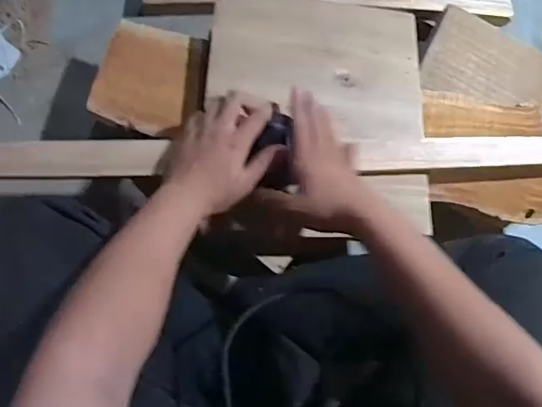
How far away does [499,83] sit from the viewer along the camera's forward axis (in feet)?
2.42

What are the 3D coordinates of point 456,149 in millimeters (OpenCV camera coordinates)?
(241, -70, 639)

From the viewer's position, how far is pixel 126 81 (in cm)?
62.6

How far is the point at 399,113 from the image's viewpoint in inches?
25.41

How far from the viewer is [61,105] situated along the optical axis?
73.1 centimetres

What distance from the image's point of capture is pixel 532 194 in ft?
2.34

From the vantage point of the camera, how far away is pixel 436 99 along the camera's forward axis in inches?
27.63

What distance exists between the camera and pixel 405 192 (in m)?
0.64

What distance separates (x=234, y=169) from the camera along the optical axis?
21.56 inches

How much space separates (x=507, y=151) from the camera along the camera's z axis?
644 millimetres
